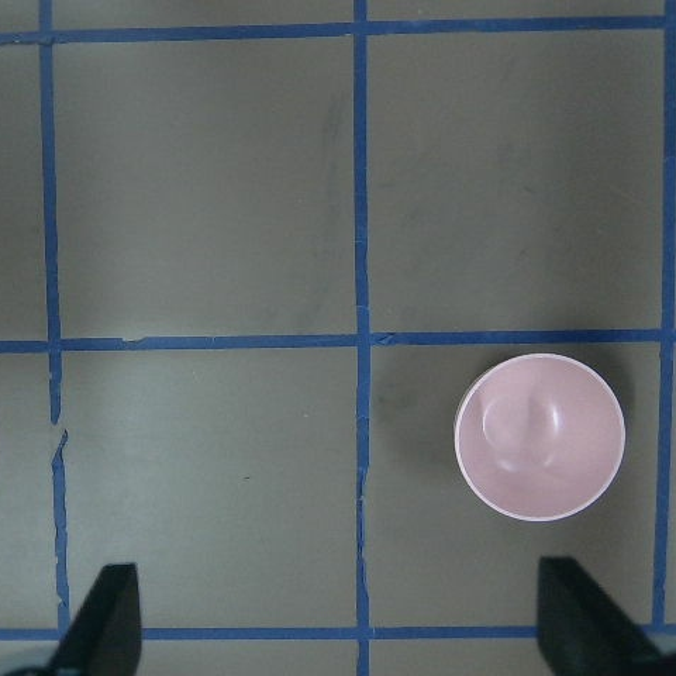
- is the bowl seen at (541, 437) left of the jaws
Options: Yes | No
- No
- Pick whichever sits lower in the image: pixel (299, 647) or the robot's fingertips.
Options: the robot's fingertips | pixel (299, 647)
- pixel (299, 647)
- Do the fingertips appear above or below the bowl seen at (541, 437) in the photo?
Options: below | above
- below
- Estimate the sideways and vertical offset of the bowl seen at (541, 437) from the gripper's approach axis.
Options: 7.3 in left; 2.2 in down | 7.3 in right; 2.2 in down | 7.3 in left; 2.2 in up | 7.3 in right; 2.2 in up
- 7.3 in right; 2.2 in down
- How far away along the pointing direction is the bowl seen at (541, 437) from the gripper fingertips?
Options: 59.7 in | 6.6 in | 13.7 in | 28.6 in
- 13.7 in
